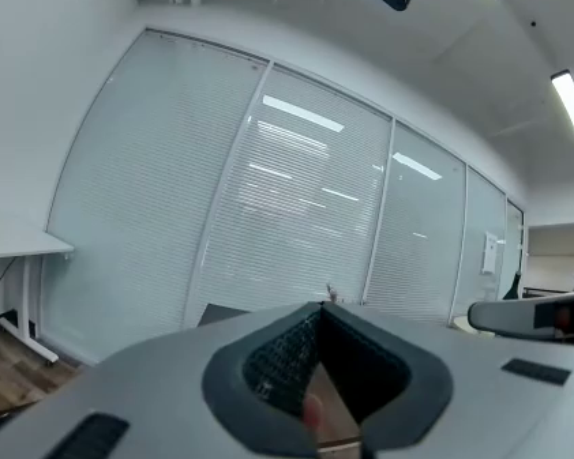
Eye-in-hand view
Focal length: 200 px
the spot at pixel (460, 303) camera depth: 1.71 metres
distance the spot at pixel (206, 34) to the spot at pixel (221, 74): 0.39 metres
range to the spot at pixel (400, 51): 1.49 metres
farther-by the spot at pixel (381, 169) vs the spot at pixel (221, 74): 0.26 metres
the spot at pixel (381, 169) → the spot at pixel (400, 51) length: 1.49 metres
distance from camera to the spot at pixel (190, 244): 1.19 metres
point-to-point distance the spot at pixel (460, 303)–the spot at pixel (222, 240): 2.37 metres
